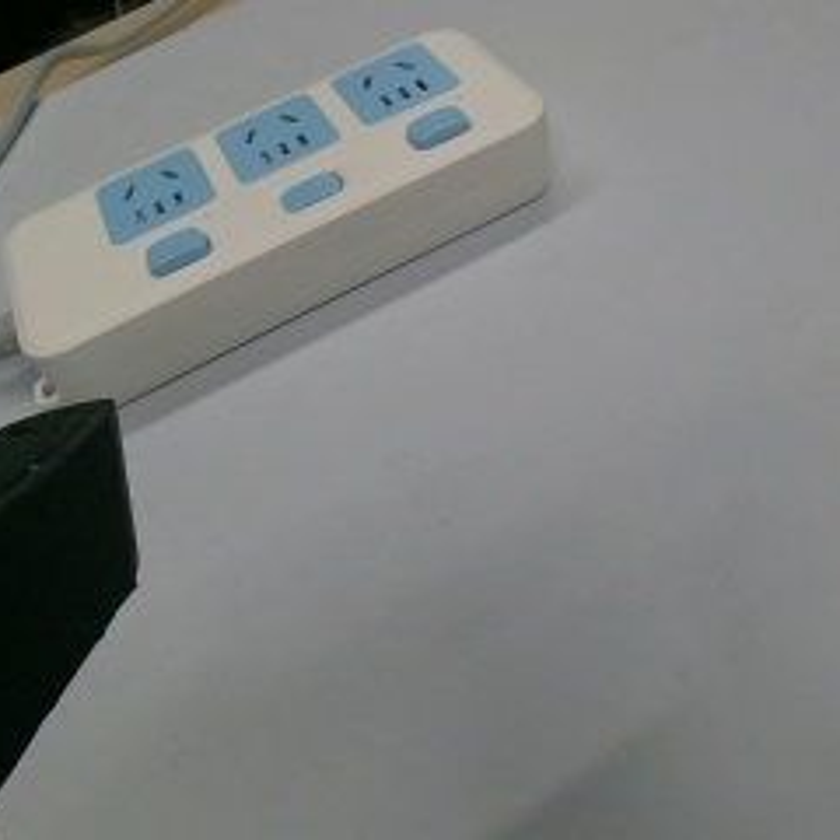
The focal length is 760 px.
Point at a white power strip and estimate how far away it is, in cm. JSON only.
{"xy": [169, 264], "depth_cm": 21.0}
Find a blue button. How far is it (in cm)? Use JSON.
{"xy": [435, 127], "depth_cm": 22.0}
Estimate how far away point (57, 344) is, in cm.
20.4
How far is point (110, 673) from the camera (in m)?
0.176
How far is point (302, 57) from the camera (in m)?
0.321
